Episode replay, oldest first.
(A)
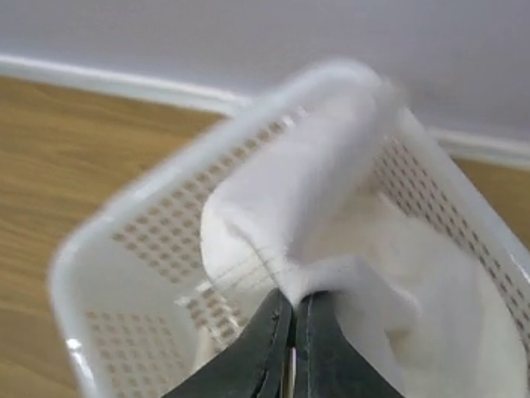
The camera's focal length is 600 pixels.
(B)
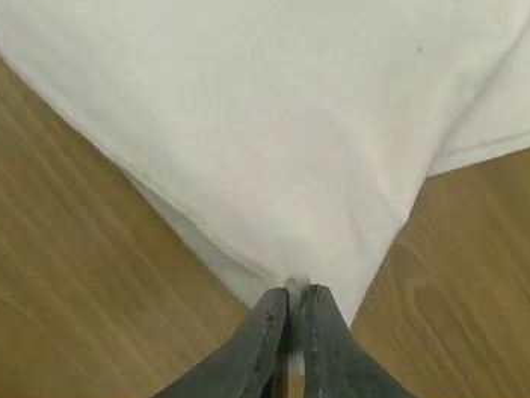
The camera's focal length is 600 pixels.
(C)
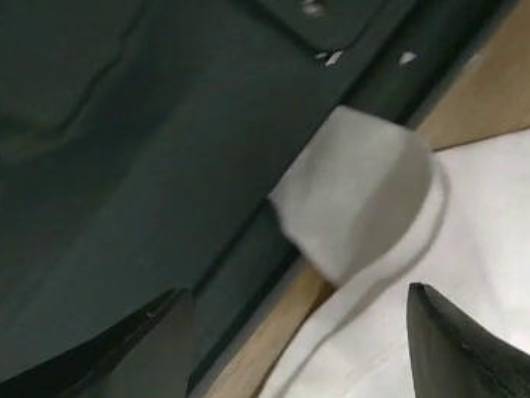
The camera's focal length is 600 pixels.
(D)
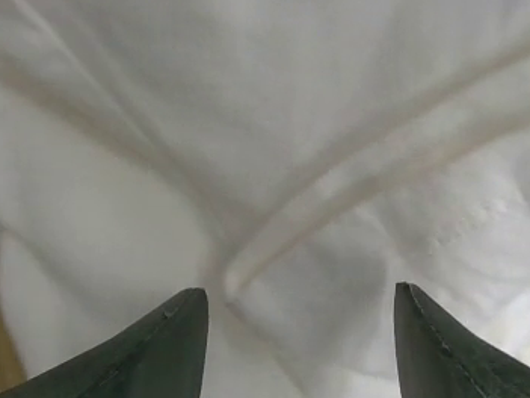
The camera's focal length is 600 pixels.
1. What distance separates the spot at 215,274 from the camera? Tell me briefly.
About 20.3 cm.
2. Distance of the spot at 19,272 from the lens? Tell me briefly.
Somewhere near 18.3 cm.
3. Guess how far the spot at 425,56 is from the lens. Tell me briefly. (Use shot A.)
40.2 cm, roughly.
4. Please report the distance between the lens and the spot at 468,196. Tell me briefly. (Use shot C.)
About 19.0 cm from the camera.
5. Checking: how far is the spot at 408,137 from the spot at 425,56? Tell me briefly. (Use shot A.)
Just about 9.0 cm.
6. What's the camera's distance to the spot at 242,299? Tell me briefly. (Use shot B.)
Looks like 26.6 cm.
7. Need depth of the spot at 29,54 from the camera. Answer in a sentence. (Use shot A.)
It's 64.4 cm away.
